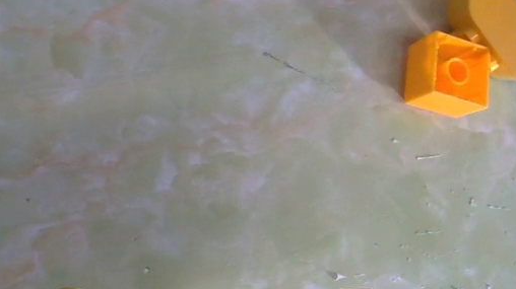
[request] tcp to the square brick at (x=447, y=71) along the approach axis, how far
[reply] 11.8 cm
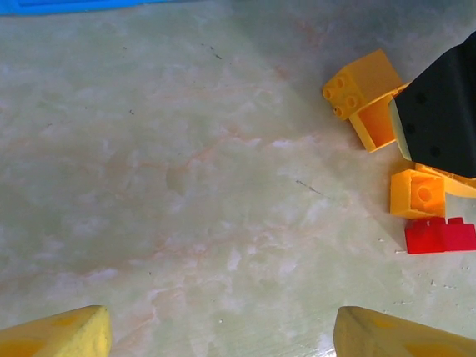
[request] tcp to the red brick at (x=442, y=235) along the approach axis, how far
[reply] 11.7 cm
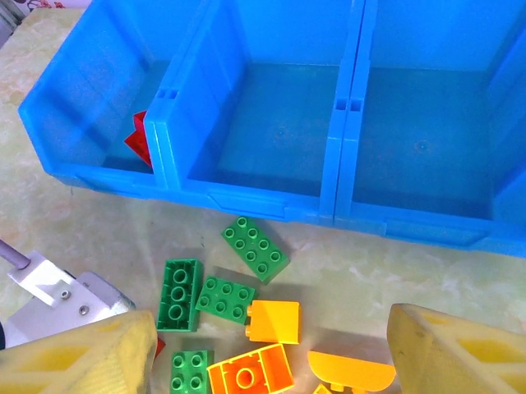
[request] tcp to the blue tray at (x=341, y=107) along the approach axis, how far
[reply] 17.4 cm
